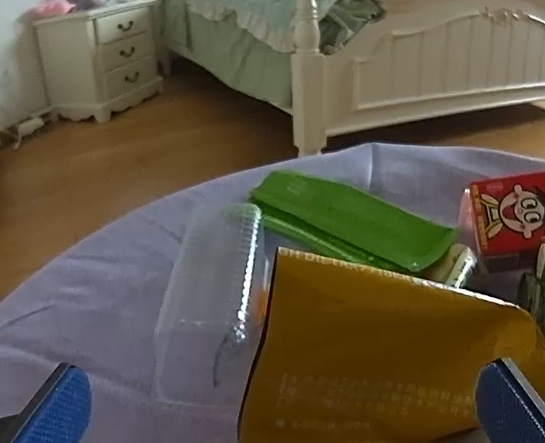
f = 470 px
the surface at [308, 24] camera range:
4 feet
range to the surface at [157, 121]:
7 feet
the surface at [304, 334] vs the surface at [215, 40] nearer:
the surface at [304, 334]
greater camera distance (the surface at [537, 282], the surface at [399, 406]):
the surface at [537, 282]
camera range to the surface at [420, 94]:
5 feet
dist the surface at [399, 406] to the surface at [420, 94]:
5 feet
